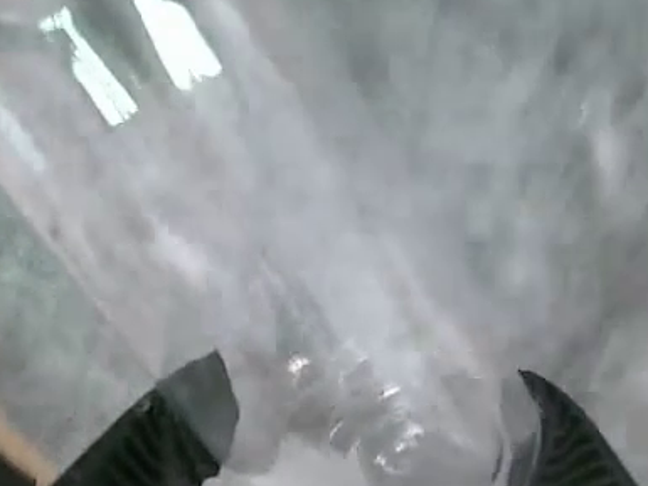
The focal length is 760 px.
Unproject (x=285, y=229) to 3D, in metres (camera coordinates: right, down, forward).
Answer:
(-0.006, -0.002, 0.120)

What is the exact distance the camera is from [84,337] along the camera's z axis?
140 millimetres

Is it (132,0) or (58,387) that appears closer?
(132,0)

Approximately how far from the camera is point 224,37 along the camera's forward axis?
4.17 inches

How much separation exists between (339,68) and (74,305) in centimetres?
6.5

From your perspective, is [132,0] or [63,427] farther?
[63,427]

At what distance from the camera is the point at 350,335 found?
0.122 metres

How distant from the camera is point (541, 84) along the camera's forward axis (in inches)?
4.12

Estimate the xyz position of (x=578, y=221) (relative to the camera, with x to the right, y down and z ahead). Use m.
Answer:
(0.038, -0.003, 0.113)

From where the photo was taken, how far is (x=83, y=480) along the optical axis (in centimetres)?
9.7

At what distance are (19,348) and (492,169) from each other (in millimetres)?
93

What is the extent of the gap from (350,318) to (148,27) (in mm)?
52

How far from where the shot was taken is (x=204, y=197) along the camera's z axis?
0.375 feet

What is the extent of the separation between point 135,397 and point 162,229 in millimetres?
42

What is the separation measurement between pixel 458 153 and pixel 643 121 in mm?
26

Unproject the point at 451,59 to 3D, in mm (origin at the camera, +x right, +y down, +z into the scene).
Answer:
(18, -25, 105)

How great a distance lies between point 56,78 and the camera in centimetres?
10.8

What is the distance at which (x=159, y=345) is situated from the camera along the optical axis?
0.137 meters

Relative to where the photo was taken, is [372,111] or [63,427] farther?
[63,427]

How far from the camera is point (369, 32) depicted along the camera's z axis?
0.105 metres

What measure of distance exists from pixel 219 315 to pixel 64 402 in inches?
1.80
